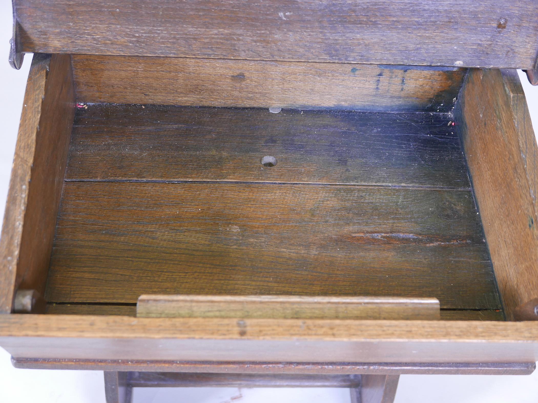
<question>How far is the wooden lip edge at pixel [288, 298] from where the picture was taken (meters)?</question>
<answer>0.984</answer>
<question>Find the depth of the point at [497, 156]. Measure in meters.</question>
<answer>1.135</answer>
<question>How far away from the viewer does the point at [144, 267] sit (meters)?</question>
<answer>1.106</answer>
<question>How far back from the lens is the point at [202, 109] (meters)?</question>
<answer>1.269</answer>
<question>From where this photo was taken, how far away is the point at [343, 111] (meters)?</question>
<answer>1.282</answer>
